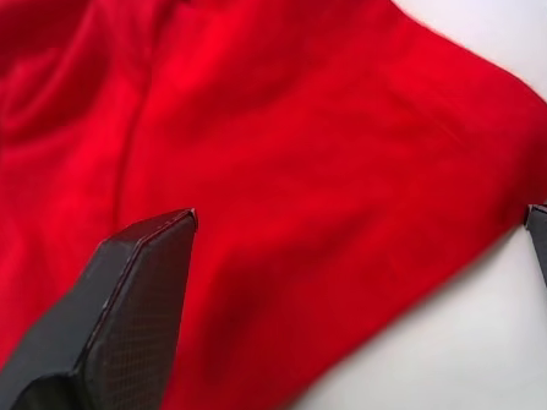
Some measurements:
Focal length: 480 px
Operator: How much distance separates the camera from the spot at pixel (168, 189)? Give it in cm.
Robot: 13.4 centimetres
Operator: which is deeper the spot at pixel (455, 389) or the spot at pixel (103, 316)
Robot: the spot at pixel (455, 389)
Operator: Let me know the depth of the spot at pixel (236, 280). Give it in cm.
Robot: 10.2 centimetres
